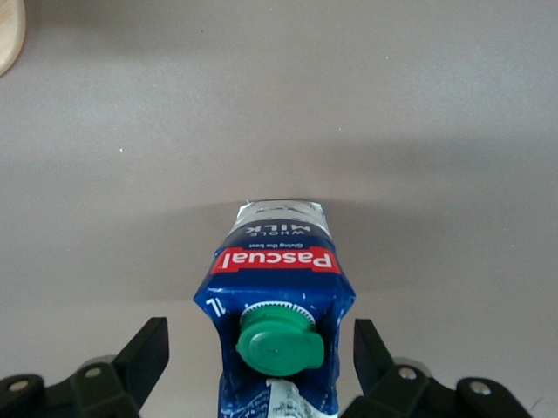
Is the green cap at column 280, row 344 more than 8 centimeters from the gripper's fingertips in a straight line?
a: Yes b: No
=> b
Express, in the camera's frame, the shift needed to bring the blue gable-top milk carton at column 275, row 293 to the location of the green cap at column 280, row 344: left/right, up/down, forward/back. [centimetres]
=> 0.2 centimeters to the right, then 1.9 centimeters down, then 0.3 centimeters back.
